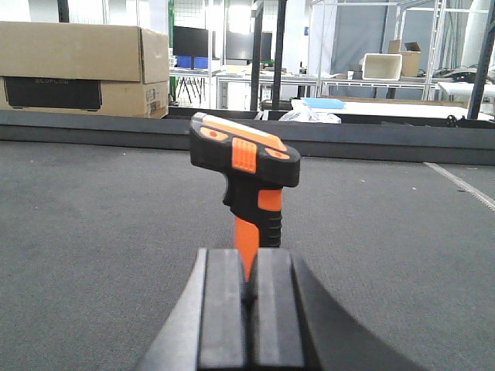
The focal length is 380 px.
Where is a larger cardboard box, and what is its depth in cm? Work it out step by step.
Pixel: (60, 67)
Opposite edges: (82, 113), (85, 25)
Apparent span = √((85 − 82)² + (113 − 25)²) = 88 px
True span ≈ 22.0 cm
Depth = focal length × true span / apparent span = 380 × 22.0 / 88 = 95.0 cm
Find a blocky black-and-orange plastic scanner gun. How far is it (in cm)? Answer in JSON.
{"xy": [264, 290], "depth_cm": 9.2}
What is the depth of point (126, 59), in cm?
96.0
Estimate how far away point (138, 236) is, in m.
0.53
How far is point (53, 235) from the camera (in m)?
0.52
